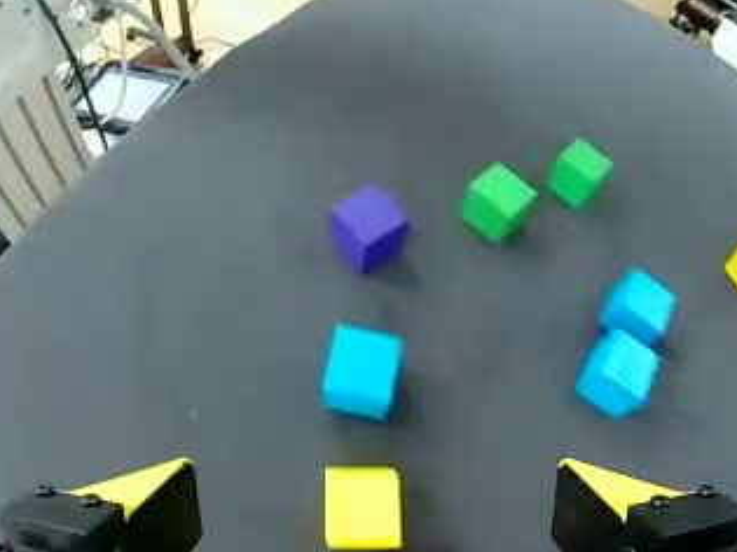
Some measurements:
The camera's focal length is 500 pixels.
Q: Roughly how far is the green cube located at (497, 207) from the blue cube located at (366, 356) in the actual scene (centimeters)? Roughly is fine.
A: 12 cm
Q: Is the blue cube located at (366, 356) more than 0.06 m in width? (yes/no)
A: No
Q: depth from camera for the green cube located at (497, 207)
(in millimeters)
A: 270 mm
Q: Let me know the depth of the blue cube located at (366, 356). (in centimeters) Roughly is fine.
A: 21 cm
